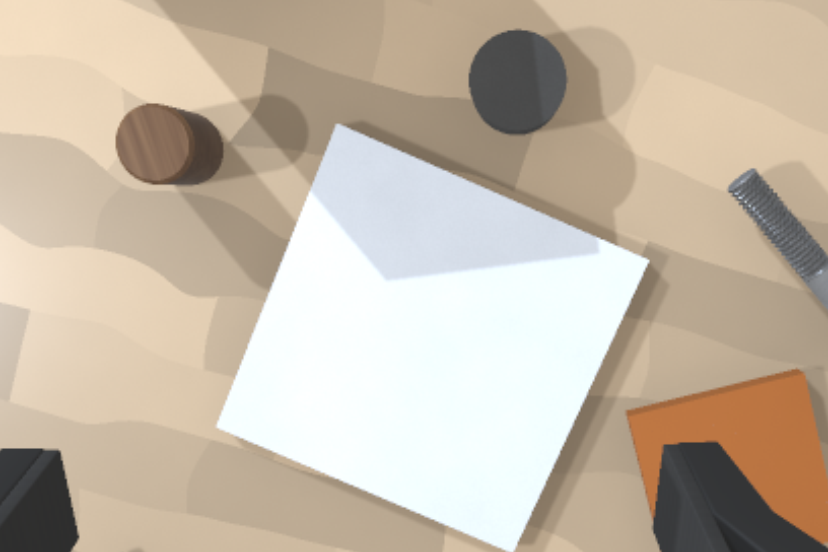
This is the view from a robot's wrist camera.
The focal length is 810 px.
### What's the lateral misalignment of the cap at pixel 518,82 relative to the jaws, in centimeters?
It's 3.2 centimeters to the right.

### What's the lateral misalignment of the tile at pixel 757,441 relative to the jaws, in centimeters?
It's 10.5 centimeters to the right.

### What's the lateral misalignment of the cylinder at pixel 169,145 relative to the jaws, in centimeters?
It's 6.3 centimeters to the left.

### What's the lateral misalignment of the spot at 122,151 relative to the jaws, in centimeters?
It's 7.6 centimeters to the left.

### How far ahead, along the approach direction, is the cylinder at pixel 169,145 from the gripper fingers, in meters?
Close to 0.125 meters.

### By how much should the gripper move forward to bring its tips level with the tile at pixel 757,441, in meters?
Around 0.107 meters forward.

